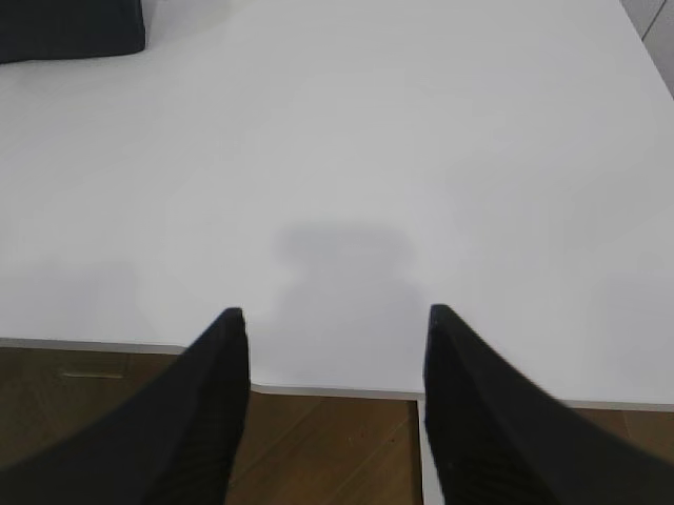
The spot at pixel <643, 307> appears at a camera distance of 384 mm.
Relative to the spot at pixel <623, 279>, the spot at pixel <586, 78> is further back by 130 mm.
Seen from the camera, the spot at pixel <395, 337> lies at a depth of 360 mm.
Between the spot at pixel <44, 80> and the spot at pixel <464, 265>, the distance is 415 mm.
Between the spot at pixel <44, 80> and the spot at pixel <464, 265>, the one lying at greater depth is the spot at pixel <44, 80>.
